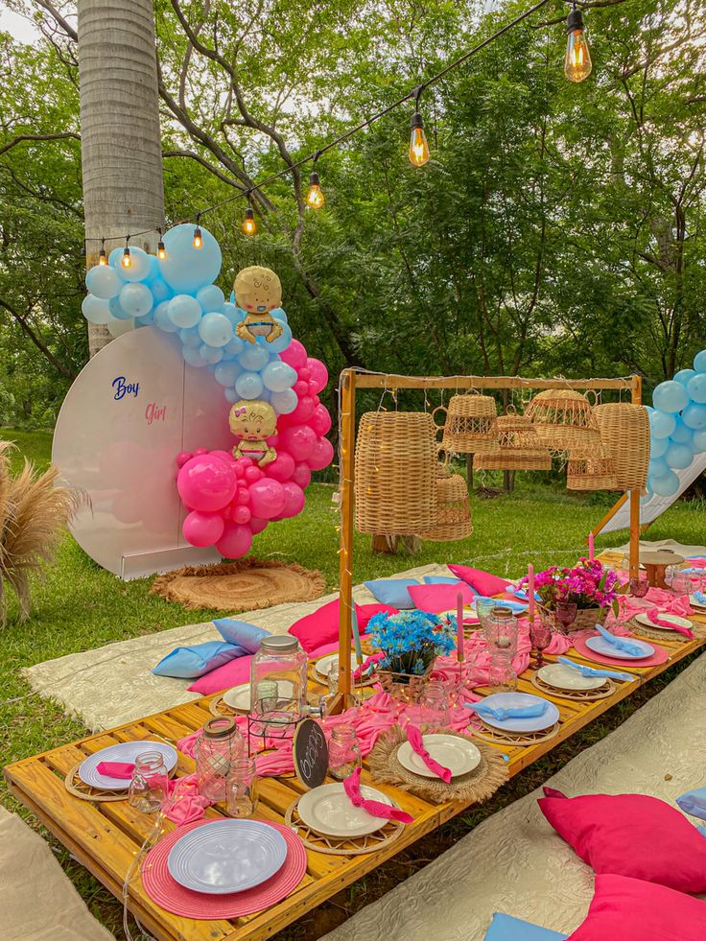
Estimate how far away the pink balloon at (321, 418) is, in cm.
638.7
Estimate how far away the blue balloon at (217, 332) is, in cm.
544.5
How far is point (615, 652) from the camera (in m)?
3.16
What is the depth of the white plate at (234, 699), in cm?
270.6
